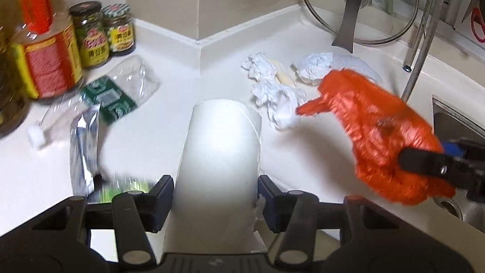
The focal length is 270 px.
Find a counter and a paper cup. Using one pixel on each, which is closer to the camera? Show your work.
Counter: pixel (25, 183), depth ≈ 27.5 cm
Paper cup: pixel (219, 154), depth ≈ 14.8 cm
Comparison: 14.8 < 27.5
Closer to the camera: paper cup
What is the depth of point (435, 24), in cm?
32.4
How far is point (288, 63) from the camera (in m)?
0.541
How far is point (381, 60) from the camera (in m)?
0.608
